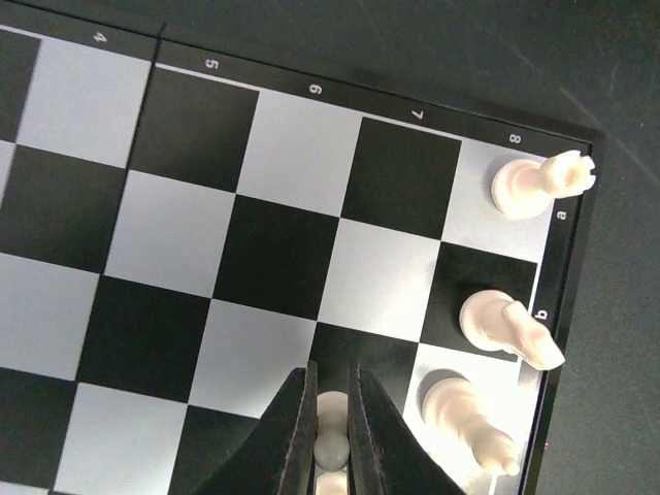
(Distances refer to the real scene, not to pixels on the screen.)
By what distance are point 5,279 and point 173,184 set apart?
55 millimetres

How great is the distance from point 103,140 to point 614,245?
172 mm

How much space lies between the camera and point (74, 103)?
0.117 m

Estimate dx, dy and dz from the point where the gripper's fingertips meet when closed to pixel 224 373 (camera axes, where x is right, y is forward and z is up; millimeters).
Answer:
(-32, 23, -3)

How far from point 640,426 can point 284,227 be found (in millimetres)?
144

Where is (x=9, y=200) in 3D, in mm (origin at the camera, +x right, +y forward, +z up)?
(-93, 115, 14)

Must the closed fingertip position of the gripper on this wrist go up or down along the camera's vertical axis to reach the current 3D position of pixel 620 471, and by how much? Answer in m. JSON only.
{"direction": "down", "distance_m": 0.045}

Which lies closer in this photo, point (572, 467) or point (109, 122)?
point (109, 122)

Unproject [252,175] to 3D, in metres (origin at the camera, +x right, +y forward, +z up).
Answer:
(-0.024, 0.120, 0.022)

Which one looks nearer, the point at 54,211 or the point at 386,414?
the point at 386,414

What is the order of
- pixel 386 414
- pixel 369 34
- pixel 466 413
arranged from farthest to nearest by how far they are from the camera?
pixel 369 34
pixel 466 413
pixel 386 414

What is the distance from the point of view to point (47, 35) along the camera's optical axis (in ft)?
0.384

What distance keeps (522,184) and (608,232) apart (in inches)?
2.11

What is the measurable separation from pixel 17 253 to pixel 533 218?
0.154 meters

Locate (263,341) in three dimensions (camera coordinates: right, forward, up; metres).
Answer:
(-0.020, 0.119, -0.027)

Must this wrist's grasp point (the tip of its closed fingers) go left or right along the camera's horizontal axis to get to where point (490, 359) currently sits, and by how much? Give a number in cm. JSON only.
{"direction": "right", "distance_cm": 4.8}

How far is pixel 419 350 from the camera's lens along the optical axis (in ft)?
0.400

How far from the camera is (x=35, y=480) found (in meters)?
0.115

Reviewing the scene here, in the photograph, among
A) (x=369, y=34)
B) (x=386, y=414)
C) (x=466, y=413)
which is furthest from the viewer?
(x=369, y=34)

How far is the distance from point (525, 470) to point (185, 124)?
14.8 cm

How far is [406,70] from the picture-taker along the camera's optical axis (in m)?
0.139

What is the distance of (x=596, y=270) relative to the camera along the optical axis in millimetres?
142

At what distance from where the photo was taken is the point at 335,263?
4.75 inches

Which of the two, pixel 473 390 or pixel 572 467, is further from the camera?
pixel 572 467

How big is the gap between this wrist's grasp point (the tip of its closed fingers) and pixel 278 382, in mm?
29

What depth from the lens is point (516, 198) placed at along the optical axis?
0.384 ft

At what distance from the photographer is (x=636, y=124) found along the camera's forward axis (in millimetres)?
144
